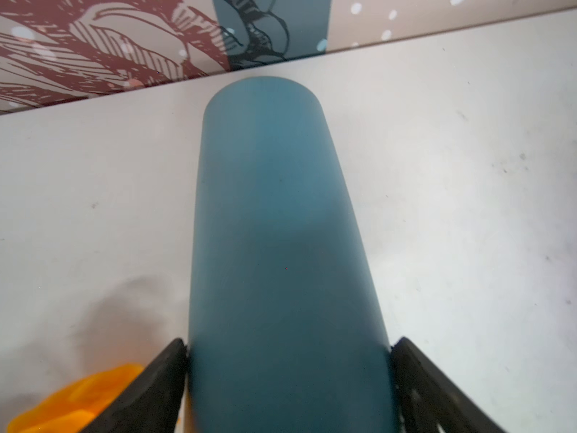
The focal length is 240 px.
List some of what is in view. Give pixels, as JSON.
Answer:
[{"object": "blue vase", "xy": [270, 188]}]

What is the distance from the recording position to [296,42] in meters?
0.21

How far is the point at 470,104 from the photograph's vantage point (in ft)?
0.65

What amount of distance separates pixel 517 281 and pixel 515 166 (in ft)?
0.27

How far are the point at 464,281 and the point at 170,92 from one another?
0.26 metres

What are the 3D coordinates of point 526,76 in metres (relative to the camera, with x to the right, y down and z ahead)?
(0.203, -0.112, 0.204)

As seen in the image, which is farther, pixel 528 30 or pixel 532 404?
pixel 528 30

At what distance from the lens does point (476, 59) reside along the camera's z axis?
206 mm

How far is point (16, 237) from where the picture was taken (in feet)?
0.56

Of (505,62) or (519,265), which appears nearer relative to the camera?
(519,265)

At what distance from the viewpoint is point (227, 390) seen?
7.0cm

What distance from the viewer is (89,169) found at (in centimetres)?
18.0

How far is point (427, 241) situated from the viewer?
0.18 meters

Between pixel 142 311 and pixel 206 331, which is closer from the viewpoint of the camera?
pixel 206 331

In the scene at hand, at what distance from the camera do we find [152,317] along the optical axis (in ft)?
0.53

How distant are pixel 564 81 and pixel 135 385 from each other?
1.135 feet

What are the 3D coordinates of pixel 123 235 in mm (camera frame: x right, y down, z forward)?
(-116, 12, 172)

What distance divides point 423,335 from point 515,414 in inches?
2.73
